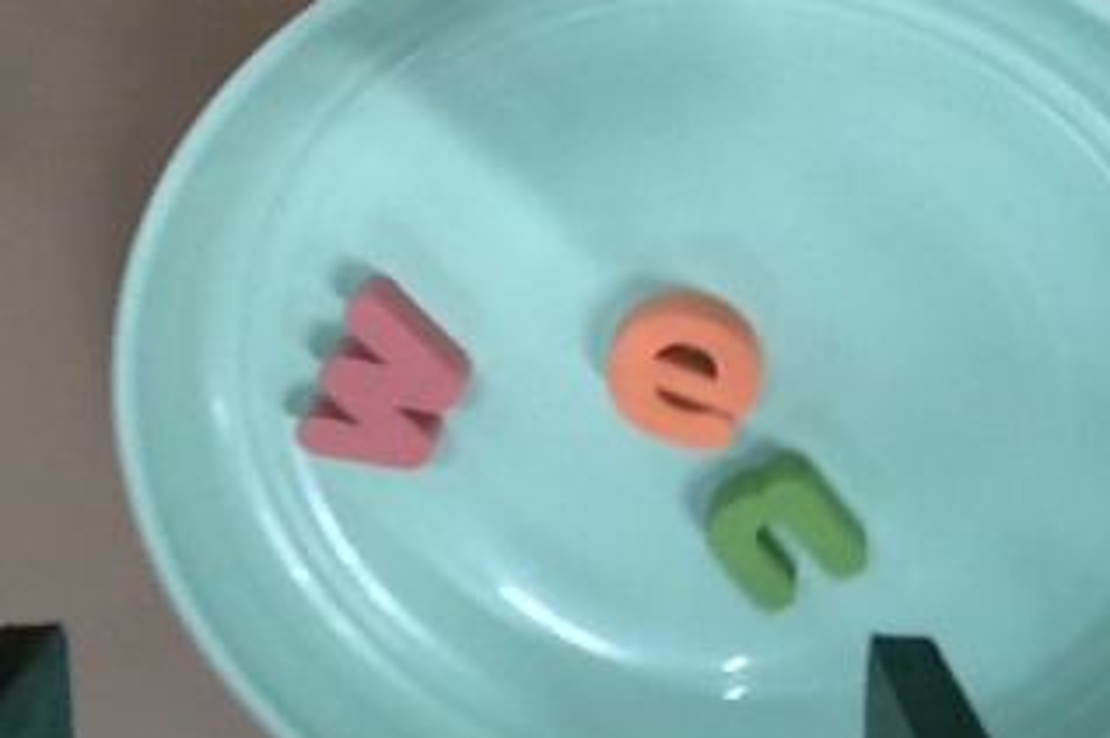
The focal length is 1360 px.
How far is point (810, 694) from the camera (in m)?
0.254
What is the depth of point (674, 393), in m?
0.228
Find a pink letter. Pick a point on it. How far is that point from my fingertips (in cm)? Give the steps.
Where the fingertips would meet: at (479, 666), depth ≈ 16.4 cm
Pink letter: at (393, 375), depth ≈ 23.3 cm
Ahead = object depth - fingertip depth = 23.3 - 16.4 = 6.9 cm
Right of the fingertips ≈ -1.9 cm
Down from the fingertips ≈ -2.5 cm
Total distance = √(ahead² + right² + down²) = √(6.9² + (-1.9)² + (-2.5)²) = 7.6 cm
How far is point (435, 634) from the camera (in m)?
0.260
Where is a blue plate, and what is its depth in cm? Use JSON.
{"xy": [1055, 306], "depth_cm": 21.3}
